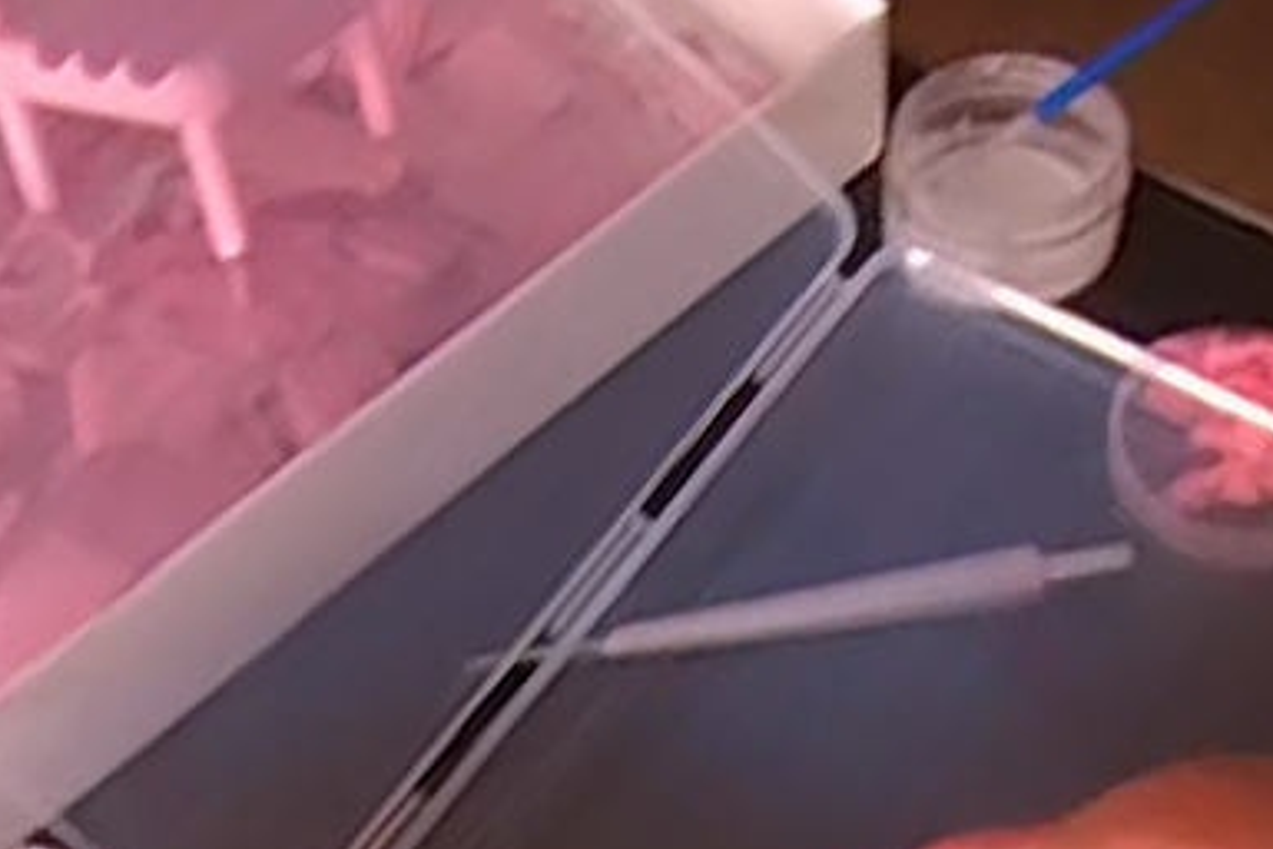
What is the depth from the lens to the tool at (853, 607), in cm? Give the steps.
Opposite edges: (575, 658), (1136, 553)
Physical size parallel to the image plane ≈ 11.0 cm
Apparent size = √((1136 − 575)² + (658 − 553)²) = 571 px
Focal length ≈ 2090 px
Depth = focal length × physical size / apparent size = 2090 × 11.0 / 571 = 40.3 cm
